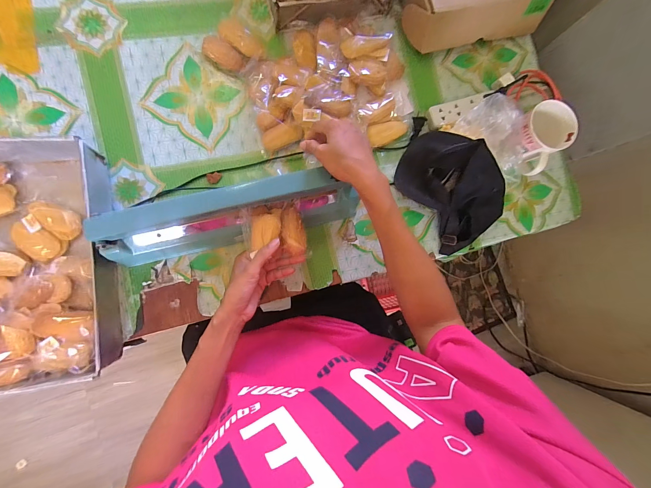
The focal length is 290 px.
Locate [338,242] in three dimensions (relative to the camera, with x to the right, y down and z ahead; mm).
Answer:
(24, -2, 522)

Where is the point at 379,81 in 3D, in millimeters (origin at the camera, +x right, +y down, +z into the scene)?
(99, -300, 526)

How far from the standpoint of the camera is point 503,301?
1190mm

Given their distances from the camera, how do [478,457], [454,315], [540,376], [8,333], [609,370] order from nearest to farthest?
[478,457] → [454,315] → [8,333] → [609,370] → [540,376]

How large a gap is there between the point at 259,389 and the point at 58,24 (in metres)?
0.666

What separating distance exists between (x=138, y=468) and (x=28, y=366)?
0.738 ft

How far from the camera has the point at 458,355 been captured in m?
0.284

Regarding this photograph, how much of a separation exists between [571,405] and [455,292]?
0.566 metres

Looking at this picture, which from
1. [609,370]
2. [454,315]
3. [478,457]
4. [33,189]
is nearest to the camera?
[478,457]

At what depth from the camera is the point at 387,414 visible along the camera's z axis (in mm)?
238

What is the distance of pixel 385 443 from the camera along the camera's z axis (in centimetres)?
21.1

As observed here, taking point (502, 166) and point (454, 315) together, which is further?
point (502, 166)

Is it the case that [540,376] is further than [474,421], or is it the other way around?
[540,376]

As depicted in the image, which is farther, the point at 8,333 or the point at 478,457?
the point at 8,333

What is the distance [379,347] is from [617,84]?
88.8cm

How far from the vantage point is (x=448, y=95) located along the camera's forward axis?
1.875 feet

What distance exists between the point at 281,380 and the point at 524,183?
0.574 m

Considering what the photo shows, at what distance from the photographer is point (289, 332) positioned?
49.2cm

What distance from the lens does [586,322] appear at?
3.133 ft

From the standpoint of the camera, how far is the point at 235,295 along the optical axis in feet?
1.288

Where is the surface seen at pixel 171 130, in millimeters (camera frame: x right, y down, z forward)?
(-272, -200, 503)

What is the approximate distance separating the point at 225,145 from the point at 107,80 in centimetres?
21.9

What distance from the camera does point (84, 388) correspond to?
1015 mm
